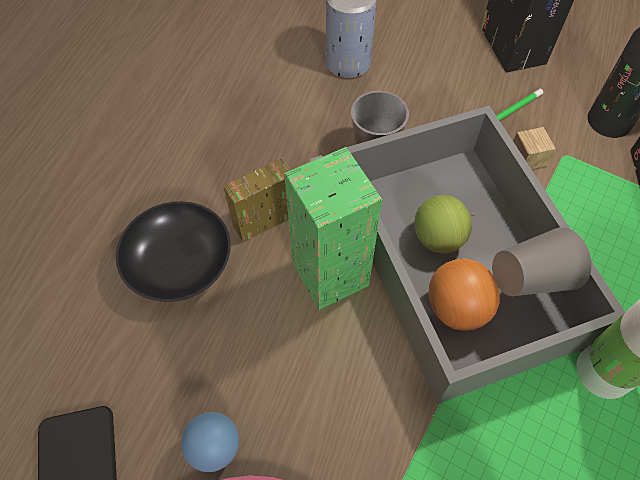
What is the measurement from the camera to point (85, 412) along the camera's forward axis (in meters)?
0.64

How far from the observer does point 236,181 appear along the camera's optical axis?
68.9 centimetres

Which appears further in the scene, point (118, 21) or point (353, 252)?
point (118, 21)

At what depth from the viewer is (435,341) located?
609mm

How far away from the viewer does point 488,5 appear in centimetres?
89.4

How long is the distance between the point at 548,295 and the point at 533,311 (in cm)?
2.9

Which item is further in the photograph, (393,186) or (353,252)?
(393,186)

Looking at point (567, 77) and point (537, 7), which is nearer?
point (537, 7)

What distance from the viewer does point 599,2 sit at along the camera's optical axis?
3.161 feet

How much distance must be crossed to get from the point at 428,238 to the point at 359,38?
302 mm

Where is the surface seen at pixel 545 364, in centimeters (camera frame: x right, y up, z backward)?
(24.8, -13.7, -67.4)

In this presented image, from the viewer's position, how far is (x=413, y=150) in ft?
2.52

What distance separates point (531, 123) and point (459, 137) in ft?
0.44

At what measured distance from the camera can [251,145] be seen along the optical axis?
0.83 metres

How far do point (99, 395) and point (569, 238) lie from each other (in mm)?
523

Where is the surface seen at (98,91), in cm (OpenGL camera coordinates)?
(-31.6, 21.2, -87.5)

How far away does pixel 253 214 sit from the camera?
714 mm
